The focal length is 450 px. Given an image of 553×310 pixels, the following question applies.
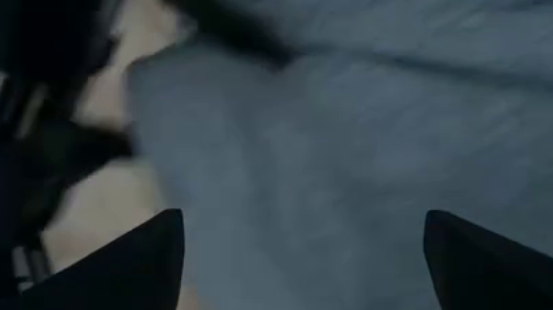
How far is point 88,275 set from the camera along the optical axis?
0.229 feet

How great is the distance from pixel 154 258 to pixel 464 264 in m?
0.061

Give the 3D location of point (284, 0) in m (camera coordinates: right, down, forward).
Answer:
(0.005, -0.087, 0.249)

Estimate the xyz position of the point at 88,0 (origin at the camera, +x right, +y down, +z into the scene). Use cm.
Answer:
(-7.8, -6.4, 18.1)

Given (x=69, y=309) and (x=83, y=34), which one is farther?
(x=83, y=34)

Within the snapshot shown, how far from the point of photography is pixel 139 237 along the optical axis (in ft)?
0.283

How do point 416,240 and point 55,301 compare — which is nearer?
point 55,301

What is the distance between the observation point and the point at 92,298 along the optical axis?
0.207 ft

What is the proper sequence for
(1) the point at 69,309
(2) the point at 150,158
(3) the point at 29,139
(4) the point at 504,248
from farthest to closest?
(2) the point at 150,158
(3) the point at 29,139
(4) the point at 504,248
(1) the point at 69,309

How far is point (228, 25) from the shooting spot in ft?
0.658

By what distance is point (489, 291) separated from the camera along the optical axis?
0.269 feet

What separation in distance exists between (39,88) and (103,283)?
140 mm

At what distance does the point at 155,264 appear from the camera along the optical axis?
0.276 feet

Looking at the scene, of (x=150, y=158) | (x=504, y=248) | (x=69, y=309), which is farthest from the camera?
(x=150, y=158)

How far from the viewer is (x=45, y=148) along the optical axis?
0.590 ft

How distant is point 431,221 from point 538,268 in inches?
1.23

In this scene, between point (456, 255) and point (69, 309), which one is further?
point (456, 255)

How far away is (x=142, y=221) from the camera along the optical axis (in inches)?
16.89

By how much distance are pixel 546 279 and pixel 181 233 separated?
0.234 ft

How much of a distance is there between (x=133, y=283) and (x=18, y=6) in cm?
12.5

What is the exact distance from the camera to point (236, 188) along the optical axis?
0.755 ft

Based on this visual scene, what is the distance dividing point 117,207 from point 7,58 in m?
0.324

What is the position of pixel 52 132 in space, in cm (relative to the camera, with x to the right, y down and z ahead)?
(-9.3, -0.9, 18.2)
